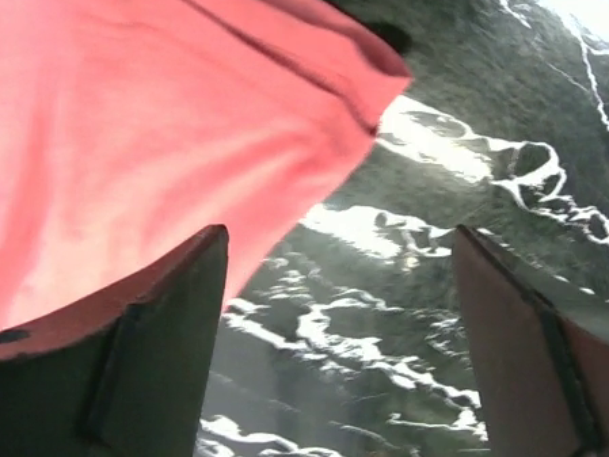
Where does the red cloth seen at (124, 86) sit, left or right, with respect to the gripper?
Left
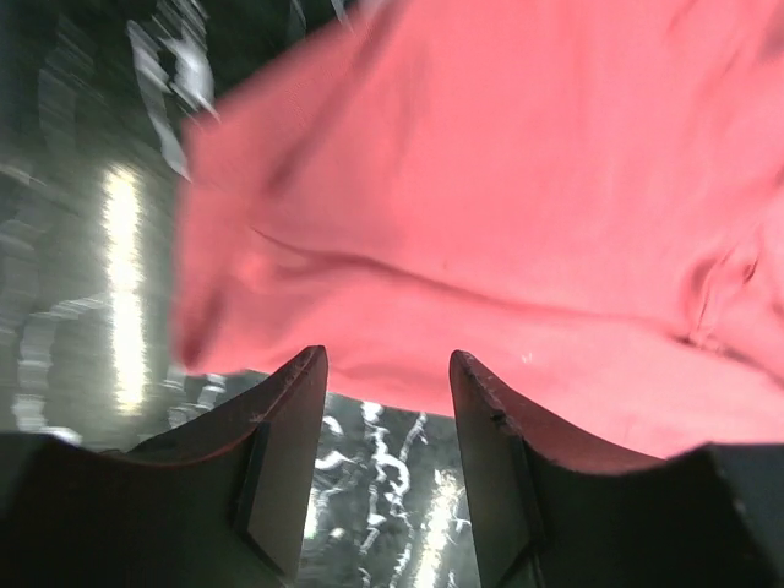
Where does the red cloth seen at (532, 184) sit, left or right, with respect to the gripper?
Right
